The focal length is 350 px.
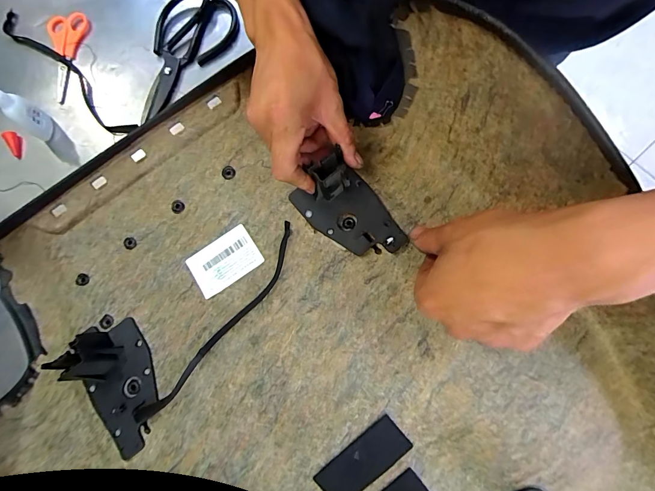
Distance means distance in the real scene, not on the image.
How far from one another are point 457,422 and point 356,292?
5.34 inches

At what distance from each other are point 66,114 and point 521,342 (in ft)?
1.821

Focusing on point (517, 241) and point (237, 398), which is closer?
point (517, 241)

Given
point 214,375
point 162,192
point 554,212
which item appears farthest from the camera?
point 162,192

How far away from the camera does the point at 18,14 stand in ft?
1.601

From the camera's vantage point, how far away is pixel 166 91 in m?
0.438

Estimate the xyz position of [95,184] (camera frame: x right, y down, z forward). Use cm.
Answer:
(-23.9, -6.3, 36.1)

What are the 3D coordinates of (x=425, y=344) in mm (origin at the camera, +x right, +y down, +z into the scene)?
(84, 85, 302)

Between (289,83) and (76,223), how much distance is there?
0.263 meters

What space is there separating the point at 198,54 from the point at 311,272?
33.3cm

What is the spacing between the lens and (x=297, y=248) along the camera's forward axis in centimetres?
35.0

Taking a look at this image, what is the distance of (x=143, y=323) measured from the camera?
0.343 m

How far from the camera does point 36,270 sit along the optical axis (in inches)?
14.97

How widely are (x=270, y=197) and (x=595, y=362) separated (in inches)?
12.87

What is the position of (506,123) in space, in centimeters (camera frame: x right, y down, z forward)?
(13.7, -9.3, 26.7)

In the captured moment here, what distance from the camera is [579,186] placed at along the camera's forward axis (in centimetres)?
24.3

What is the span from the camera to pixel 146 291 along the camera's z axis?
0.354 metres

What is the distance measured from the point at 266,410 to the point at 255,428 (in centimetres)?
1.6

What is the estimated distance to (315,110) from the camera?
0.296 meters

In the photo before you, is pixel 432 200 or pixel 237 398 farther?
pixel 432 200

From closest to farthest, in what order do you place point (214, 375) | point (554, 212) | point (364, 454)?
1. point (554, 212)
2. point (364, 454)
3. point (214, 375)

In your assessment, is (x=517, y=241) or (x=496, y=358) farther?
(x=496, y=358)

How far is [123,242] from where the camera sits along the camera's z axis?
0.362 metres
